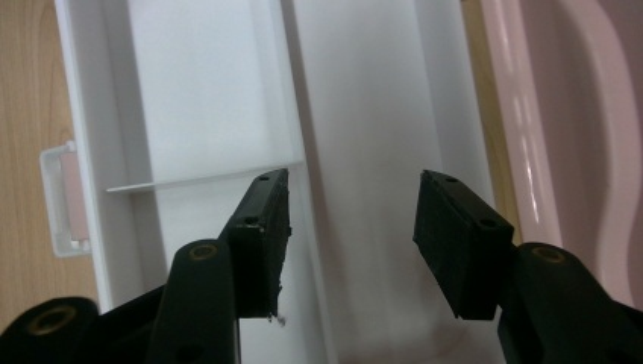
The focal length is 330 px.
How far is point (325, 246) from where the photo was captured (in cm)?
15.8

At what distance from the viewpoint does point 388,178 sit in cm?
16.3

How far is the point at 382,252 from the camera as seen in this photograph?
0.162m

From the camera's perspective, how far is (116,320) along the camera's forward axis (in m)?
0.061

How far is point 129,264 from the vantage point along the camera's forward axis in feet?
0.436

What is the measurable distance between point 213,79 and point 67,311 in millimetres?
118

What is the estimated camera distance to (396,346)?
162 millimetres

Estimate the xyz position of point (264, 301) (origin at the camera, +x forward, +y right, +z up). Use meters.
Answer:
(0.078, -0.013, -0.028)

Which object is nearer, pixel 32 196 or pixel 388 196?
pixel 388 196

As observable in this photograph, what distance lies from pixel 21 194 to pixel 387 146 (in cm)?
25.0

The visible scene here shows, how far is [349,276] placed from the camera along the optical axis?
15.9cm

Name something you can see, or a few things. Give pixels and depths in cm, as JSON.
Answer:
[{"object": "white tray", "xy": [364, 99], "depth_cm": 16.2}]

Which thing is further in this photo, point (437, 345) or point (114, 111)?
point (437, 345)

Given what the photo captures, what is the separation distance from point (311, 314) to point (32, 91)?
0.245m

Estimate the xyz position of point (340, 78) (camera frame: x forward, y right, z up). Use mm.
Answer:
(160, 9, 50)

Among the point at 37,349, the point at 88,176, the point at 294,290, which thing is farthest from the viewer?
the point at 294,290

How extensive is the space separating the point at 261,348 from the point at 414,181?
0.357 feet

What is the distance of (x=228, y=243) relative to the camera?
2.88 inches
